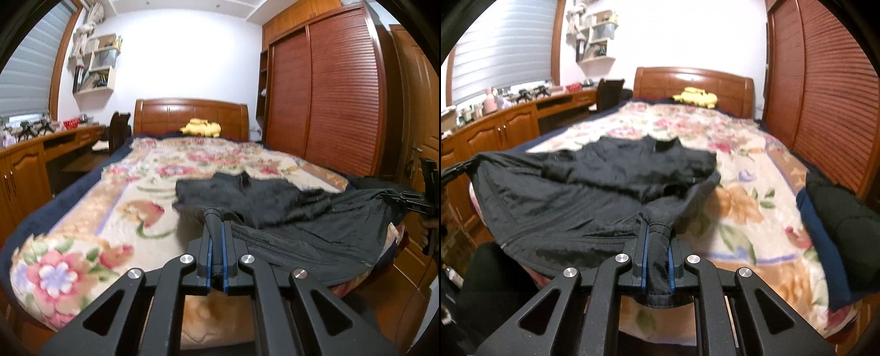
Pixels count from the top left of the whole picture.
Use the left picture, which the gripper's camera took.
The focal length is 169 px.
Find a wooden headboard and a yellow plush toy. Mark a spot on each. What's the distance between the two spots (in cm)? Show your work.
Wooden headboard: pixel (191, 115), depth ≈ 193.1 cm
Yellow plush toy: pixel (201, 127), depth ≈ 180.5 cm
Gap across the image ≈ 24.5 cm
Depth gap = 193.1 - 180.5 = 12.6 cm
Distance = √(gap across the image² + depth gap²) = √(24.5² + 12.6²) = 27.6 cm
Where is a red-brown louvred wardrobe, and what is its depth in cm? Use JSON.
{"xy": [329, 101], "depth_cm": 95.5}
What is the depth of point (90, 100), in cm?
154.3
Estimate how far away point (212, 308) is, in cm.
20.4
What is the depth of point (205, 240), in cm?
10.4
